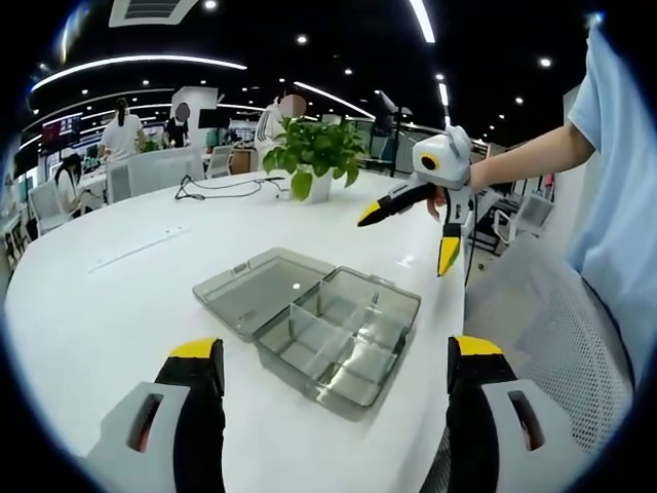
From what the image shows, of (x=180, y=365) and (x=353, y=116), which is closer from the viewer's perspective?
(x=180, y=365)

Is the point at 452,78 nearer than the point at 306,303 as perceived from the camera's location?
No

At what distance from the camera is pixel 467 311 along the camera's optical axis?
1.021ft

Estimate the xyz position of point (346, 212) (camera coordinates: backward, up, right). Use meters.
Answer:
(-0.671, 0.104, 0.040)

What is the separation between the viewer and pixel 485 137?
434.4 centimetres

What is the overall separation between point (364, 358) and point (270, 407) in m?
0.110

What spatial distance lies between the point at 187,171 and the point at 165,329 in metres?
1.039

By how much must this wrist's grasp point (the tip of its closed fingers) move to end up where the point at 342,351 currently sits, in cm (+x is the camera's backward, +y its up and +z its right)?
(-9.8, -5.6, 0.6)

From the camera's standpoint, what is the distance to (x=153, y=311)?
20.2 centimetres

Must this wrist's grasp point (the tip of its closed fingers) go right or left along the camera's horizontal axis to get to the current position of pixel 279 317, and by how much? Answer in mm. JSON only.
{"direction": "left", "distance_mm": 57}

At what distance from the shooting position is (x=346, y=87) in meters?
4.098

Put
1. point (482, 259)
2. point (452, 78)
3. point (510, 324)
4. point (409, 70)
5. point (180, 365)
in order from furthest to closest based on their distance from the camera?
1. point (409, 70)
2. point (452, 78)
3. point (482, 259)
4. point (510, 324)
5. point (180, 365)

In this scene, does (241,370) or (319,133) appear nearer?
(241,370)

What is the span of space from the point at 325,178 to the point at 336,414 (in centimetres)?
67.2

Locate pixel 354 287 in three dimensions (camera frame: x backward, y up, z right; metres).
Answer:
(-0.280, -0.055, 0.028)

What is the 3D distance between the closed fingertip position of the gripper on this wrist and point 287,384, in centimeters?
10.1

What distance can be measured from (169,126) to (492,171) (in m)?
4.071

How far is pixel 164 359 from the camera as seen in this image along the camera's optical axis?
0.152m

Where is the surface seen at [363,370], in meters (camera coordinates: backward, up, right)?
(-0.194, -0.127, 0.031)

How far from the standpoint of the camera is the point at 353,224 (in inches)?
22.64

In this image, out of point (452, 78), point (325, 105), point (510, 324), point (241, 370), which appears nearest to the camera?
point (241, 370)

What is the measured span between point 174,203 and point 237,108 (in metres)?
5.458

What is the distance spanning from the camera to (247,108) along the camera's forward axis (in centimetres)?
448.1

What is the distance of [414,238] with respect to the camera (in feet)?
1.781

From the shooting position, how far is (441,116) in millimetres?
4296

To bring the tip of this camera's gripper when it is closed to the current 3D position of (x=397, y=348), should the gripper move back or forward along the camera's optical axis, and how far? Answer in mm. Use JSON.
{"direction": "forward", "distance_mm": 63}

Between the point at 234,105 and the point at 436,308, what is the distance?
6119mm
